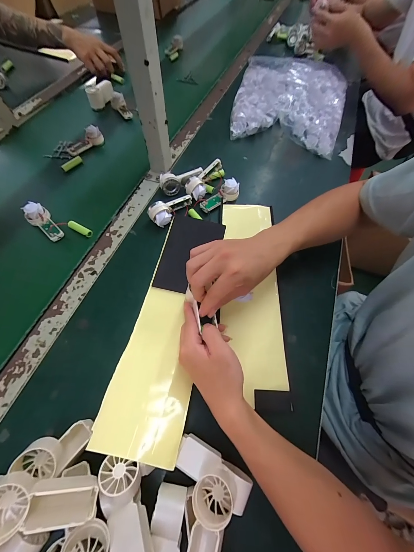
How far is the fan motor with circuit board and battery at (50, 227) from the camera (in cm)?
43.0
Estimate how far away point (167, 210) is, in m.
0.420
